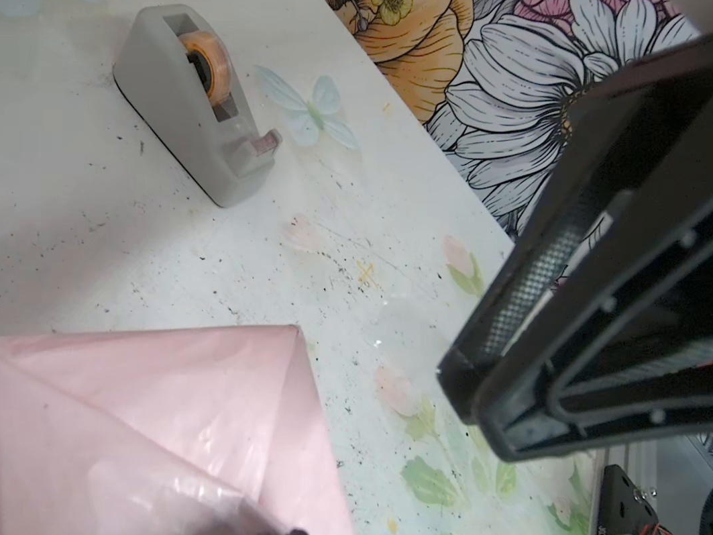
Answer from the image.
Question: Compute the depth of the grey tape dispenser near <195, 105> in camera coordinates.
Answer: Roughly 0.279 meters

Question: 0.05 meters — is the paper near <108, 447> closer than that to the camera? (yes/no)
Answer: No

